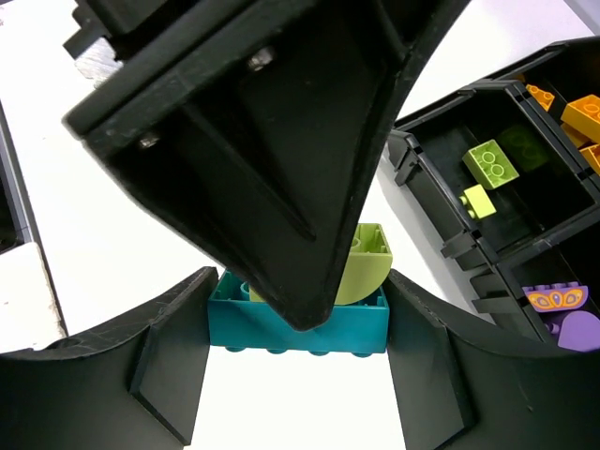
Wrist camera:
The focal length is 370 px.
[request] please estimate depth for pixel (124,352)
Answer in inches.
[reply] Pixel (124,352) sits about 2.9 in away.
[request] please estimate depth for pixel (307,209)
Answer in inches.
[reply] Pixel (307,209) sits about 3.7 in away.
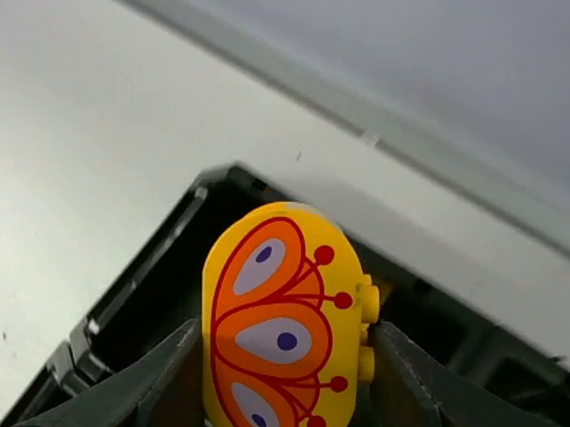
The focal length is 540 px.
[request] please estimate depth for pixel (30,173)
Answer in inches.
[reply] Pixel (30,173) sits about 14.7 in away.
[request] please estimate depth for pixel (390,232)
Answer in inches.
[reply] Pixel (390,232) sits about 12.8 in away.
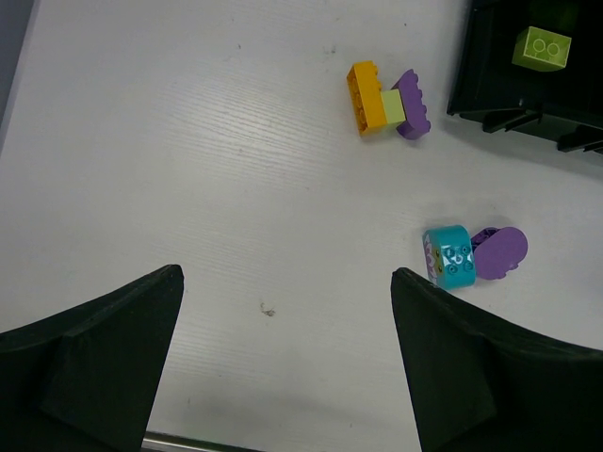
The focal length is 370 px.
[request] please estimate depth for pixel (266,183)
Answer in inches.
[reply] Pixel (266,183) sits about 14.6 in away.
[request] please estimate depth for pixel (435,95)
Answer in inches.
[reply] Pixel (435,95) sits about 15.2 in away.
